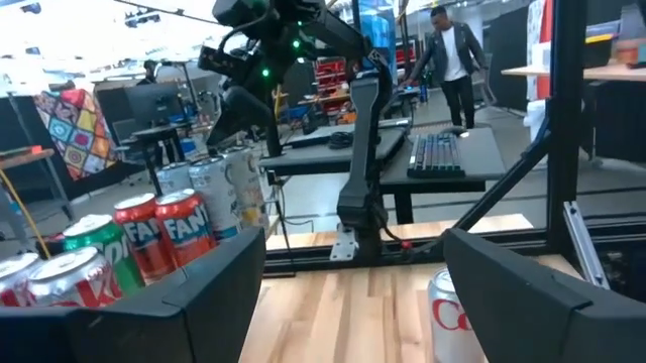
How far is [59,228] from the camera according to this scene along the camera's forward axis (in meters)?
3.611

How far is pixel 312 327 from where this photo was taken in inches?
21.50

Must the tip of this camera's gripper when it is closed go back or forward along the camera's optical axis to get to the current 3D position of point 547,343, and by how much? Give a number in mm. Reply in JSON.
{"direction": "back", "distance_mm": 46}

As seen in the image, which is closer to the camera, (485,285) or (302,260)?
(485,285)

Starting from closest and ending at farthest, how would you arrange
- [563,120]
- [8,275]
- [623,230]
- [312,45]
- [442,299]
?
1. [8,275]
2. [442,299]
3. [312,45]
4. [563,120]
5. [623,230]

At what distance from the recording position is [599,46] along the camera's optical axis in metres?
2.048

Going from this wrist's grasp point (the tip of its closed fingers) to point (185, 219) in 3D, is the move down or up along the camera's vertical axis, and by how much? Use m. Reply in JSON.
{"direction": "down", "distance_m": 0.028}

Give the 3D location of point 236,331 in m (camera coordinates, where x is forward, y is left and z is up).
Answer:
(0.082, 0.022, -0.037)

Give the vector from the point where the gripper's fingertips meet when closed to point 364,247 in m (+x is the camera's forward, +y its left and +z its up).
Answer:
(0.576, -0.071, -0.113)

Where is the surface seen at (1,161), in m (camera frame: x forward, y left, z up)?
(3.137, 3.142, 0.219)

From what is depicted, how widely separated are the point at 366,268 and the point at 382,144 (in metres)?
0.550

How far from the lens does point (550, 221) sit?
595 millimetres

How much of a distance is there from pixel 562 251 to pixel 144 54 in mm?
5375

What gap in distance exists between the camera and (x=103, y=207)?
409.2 cm

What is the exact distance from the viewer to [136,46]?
4.548 m

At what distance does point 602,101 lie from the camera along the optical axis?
9.297 feet

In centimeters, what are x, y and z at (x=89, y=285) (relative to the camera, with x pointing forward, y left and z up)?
(29.9, 21.9, -9.4)

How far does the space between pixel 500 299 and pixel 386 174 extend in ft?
3.110

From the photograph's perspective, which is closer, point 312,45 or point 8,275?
point 8,275

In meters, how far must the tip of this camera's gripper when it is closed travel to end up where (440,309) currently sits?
0.351

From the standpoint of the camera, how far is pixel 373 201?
65.4 cm

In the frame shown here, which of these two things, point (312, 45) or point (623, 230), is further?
point (623, 230)

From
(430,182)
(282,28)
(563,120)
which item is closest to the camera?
(282,28)

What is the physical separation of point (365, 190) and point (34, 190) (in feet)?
14.654

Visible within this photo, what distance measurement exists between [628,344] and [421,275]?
61.1cm

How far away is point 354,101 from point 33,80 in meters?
5.305

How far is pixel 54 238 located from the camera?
260.3cm
